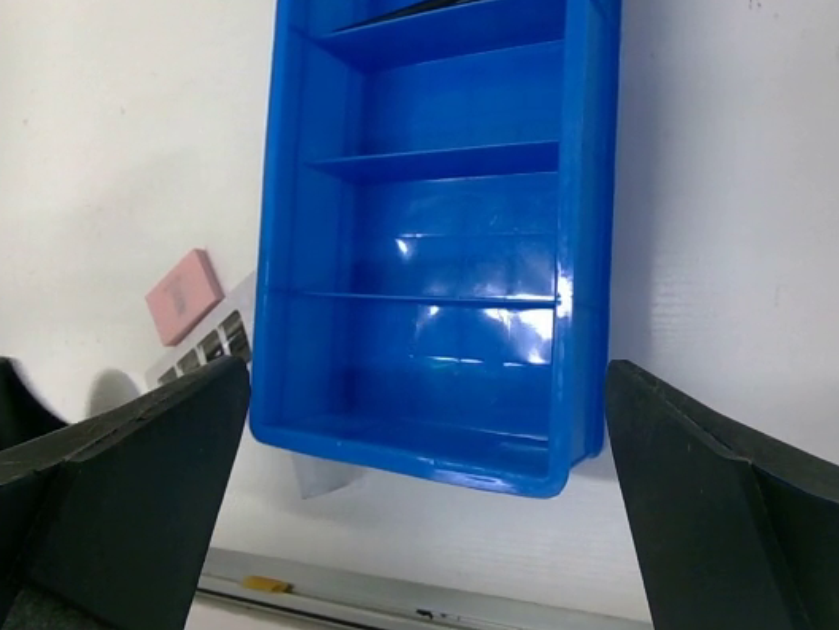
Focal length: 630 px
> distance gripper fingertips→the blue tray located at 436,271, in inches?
It measures 10.3 in.
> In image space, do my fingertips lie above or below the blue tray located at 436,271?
In the 2D image, the fingertips are below the blue tray located at 436,271.
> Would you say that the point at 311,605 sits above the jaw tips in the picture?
No.
